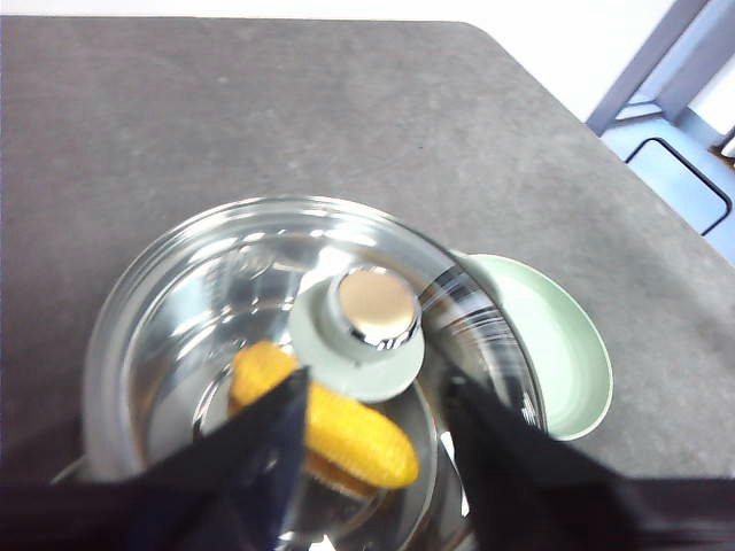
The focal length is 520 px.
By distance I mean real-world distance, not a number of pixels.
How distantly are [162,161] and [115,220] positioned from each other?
9.2 centimetres

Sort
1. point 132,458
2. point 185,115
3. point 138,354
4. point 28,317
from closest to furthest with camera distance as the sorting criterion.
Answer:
point 132,458 → point 138,354 → point 28,317 → point 185,115

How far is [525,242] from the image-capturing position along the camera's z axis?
65.2 centimetres

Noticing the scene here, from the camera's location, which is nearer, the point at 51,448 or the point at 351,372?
the point at 351,372

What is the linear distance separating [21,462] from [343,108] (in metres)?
0.535

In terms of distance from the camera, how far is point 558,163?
31.84 inches

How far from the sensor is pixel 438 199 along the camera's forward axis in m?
0.645

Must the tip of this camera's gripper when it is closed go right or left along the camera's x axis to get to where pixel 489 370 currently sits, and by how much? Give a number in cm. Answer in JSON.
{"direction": "right", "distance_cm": 7.2}

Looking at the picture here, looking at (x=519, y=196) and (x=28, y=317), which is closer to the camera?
(x=28, y=317)

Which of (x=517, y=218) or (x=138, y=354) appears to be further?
(x=517, y=218)

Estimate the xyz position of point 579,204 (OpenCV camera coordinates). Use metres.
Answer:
(0.291, -0.102, 0.750)

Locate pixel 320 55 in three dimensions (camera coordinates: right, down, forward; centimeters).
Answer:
(-8.1, -32.3, 76.6)

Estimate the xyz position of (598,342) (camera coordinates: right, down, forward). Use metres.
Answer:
(0.231, 0.069, 0.542)

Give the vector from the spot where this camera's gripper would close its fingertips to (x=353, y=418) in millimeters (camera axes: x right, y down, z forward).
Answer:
(-10, 36, 99)

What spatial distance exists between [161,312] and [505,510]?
0.813ft

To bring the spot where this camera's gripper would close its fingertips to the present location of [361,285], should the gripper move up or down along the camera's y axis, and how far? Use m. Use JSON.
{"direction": "up", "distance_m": 0.023}

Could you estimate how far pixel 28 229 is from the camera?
1.400 feet

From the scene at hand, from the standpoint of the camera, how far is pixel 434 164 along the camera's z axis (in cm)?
69.1

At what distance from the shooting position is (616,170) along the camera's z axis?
85.5 centimetres

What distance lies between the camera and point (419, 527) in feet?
1.040

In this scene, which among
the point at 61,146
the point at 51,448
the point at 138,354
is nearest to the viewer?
the point at 138,354

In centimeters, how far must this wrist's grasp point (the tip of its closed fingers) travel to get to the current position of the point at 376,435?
10.8

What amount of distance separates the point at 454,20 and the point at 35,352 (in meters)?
0.959

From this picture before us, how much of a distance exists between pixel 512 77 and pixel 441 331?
0.757 meters

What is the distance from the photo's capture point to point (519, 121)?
0.853 m

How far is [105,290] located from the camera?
0.415 metres

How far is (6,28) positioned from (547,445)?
711 millimetres
